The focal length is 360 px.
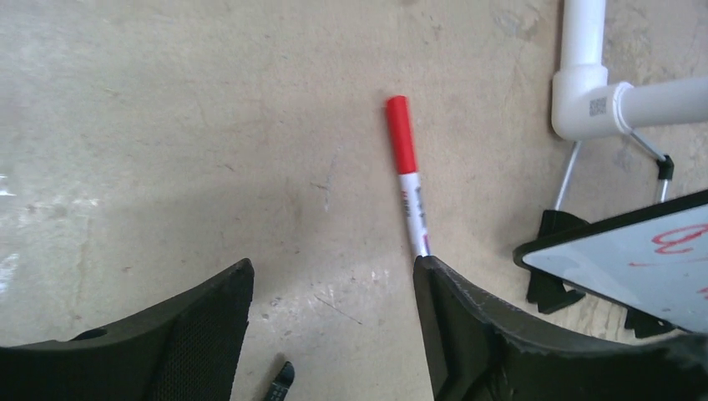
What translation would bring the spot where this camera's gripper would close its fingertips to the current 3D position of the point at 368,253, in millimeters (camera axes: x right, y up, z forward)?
(13, -4, 53)

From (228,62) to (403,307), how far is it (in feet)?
0.530

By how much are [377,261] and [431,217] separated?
0.146 ft

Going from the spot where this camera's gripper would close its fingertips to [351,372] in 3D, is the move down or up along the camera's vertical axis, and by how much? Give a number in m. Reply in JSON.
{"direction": "down", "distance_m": 0.070}

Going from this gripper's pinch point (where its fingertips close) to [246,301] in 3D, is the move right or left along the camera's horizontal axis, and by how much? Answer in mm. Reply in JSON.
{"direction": "left", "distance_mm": 31}

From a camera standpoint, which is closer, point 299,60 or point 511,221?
point 299,60

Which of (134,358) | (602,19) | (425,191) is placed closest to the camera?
(134,358)

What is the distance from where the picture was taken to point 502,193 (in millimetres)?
248

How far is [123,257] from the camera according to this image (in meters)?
0.148

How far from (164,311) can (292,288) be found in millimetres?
99

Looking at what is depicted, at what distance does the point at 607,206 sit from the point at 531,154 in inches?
4.31

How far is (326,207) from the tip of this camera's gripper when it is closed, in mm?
47

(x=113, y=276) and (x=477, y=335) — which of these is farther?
(x=113, y=276)

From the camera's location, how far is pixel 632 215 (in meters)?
0.168

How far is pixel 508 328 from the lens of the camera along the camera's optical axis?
0.249 feet

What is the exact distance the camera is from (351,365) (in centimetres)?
20.0

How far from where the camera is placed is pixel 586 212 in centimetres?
29.5

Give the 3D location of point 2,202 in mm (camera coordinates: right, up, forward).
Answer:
(-131, 0, 130)

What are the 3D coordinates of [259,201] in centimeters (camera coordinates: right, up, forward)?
(-4.8, 0.1, 17.2)

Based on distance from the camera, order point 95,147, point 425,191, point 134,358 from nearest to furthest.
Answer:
point 134,358 < point 95,147 < point 425,191

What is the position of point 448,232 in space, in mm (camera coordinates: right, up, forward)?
(57, -18, 228)

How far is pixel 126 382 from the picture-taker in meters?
0.060

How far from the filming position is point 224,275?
113mm

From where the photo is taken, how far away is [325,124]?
7.32 inches

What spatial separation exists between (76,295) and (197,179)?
0.065 metres

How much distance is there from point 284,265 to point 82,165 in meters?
0.094

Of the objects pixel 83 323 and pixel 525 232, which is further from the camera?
pixel 525 232
